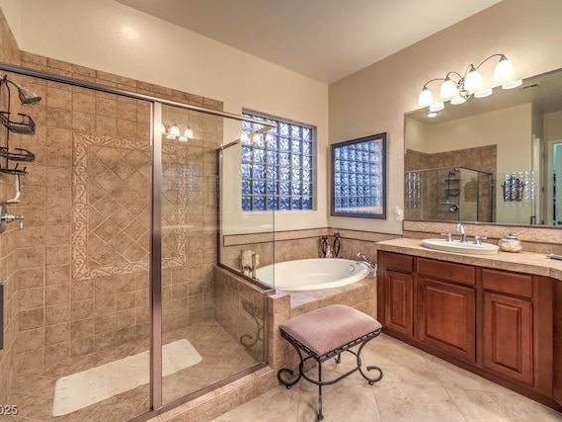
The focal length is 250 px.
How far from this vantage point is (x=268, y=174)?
3.11 m

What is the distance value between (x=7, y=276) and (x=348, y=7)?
3254 mm

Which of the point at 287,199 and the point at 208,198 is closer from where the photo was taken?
the point at 208,198

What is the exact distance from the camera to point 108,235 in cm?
214

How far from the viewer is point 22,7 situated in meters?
1.82

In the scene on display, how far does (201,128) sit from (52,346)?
2185 millimetres

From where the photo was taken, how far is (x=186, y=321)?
7.56 feet

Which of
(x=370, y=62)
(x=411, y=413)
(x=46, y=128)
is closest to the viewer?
(x=411, y=413)

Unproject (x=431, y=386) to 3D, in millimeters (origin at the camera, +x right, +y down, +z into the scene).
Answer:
(1048, 1230, 1781)

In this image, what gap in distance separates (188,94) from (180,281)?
1.83 m

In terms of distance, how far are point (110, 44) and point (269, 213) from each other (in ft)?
6.58

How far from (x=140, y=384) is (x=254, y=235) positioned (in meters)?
1.44

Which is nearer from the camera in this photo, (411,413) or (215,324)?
(411,413)

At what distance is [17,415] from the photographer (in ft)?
4.83

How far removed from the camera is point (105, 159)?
2.11 m

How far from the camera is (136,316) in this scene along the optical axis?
2.26m

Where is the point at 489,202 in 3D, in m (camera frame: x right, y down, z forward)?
(1.83, -0.08, 2.25)

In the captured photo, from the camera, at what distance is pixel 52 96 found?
188 cm

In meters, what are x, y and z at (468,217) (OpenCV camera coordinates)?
(1.73, 0.06, 2.36)

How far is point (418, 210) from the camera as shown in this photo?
2.70 metres

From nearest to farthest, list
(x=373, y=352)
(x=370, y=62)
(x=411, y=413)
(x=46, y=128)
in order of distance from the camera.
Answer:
(x=411, y=413) → (x=46, y=128) → (x=373, y=352) → (x=370, y=62)

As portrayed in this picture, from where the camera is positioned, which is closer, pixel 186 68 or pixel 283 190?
pixel 186 68

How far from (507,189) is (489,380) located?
1.49 meters
